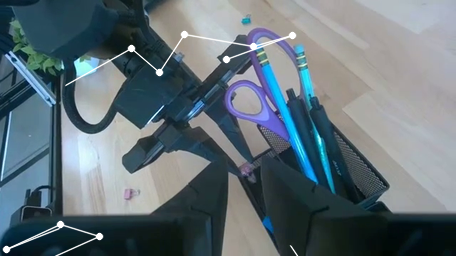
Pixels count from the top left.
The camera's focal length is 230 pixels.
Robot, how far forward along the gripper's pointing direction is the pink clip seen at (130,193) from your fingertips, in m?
0.205 m
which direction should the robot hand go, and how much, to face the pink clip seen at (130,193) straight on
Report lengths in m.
0.165 m left, then 0.166 m down
